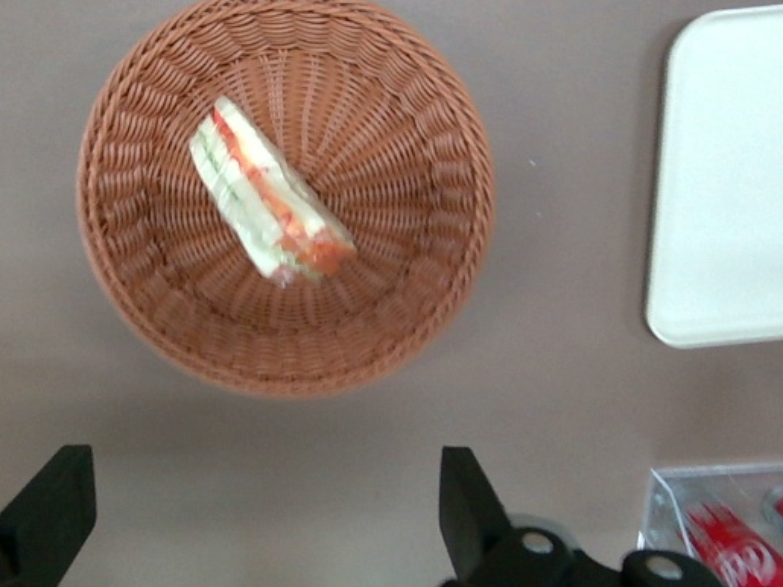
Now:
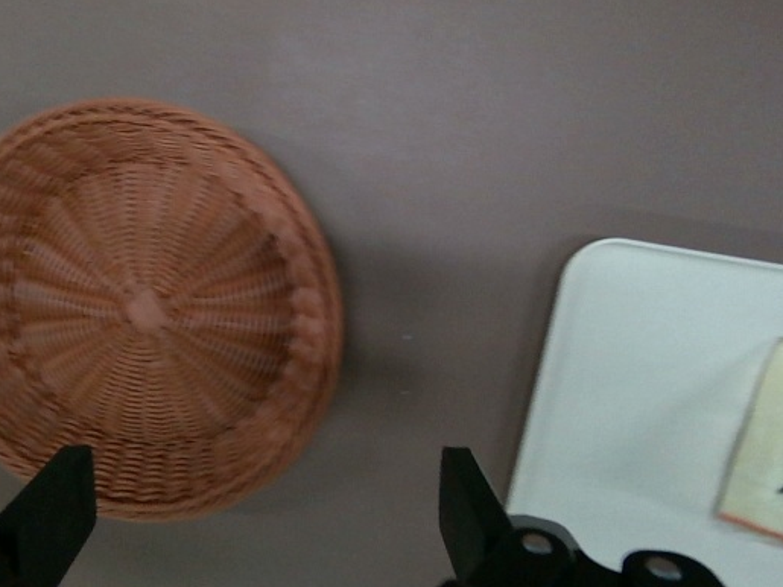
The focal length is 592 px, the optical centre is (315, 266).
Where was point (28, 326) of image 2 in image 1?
[175, 250]
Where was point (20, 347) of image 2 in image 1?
[172, 272]
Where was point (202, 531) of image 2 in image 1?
[378, 393]
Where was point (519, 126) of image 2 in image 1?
out of view
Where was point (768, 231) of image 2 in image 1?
out of view
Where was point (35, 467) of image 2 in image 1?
[230, 370]
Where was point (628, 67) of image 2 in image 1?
out of view
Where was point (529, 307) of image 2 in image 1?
[641, 103]
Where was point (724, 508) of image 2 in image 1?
out of view
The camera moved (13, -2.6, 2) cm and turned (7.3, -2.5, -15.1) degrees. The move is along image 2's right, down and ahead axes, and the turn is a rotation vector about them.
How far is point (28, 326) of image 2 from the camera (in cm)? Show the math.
In image 1: (175, 250)
Lens distortion: small
Corrected for the turn = (175, 250) rotated by (-7.3, 2.5, 15.1) degrees = (201, 292)
Parallax in x = 201 − 28 = 173 px
Pixels from centre = 201 − 315 = -114 px
Depth = (focal length × move right − pixels from centre × move ahead) ÷ parallax = (592 × 13 − (-114) × 2) ÷ 173 = (7696 − (-228)) ÷ 173 = 7924 ÷ 173 = 45.8 cm
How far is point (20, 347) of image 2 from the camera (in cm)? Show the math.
In image 1: (172, 272)
Lens distortion: small
Corrected for the turn = (172, 272) rotated by (-7.3, 2.5, 15.1) degrees = (192, 313)
Parallax in x = 192 − 20 = 172 px
Pixels from centre = 192 − 315 = -123 px
Depth = (focal length × move right − pixels from centre × move ahead) ÷ parallax = (592 × 13 − (-123) × 2) ÷ 172 = (7696 − (-246)) ÷ 172 = 7942 ÷ 172 = 46.2 cm
